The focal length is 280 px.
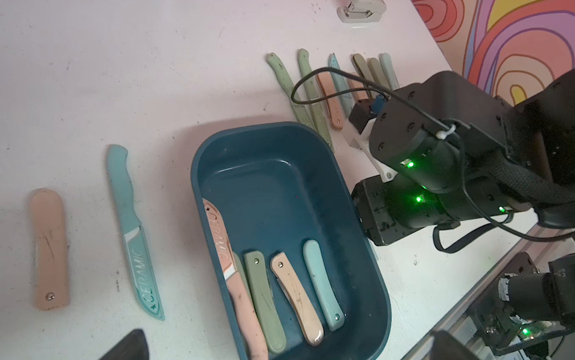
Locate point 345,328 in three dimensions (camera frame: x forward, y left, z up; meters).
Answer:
(0.311, -0.064, -0.153)

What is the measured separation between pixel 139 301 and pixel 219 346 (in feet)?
0.279

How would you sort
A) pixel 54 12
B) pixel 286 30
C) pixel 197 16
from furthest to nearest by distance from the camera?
pixel 286 30 → pixel 197 16 → pixel 54 12

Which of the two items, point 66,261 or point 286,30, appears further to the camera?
point 286,30

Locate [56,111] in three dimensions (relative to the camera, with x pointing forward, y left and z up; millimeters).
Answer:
(286, 235, 65)

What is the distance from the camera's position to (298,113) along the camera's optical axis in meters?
0.406

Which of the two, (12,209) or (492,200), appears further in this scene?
(12,209)

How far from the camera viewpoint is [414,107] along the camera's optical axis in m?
0.192

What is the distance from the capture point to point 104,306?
24.7 cm

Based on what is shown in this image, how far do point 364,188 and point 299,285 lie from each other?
0.121m

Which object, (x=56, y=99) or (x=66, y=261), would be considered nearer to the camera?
(x=66, y=261)

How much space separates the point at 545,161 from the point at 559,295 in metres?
0.301

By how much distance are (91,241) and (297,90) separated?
0.312 metres

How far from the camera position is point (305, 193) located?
361mm

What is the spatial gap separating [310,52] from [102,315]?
0.428 m

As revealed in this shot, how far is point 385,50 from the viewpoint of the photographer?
558 mm

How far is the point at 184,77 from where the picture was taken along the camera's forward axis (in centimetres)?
35.9

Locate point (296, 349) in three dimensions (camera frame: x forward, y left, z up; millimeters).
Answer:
(293, -9, -165)

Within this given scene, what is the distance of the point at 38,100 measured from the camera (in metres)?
0.283

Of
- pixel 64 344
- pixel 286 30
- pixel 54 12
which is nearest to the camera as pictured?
pixel 64 344

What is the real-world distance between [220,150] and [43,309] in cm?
19.5

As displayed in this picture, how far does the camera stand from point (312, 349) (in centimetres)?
29.5

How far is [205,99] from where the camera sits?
0.359 m
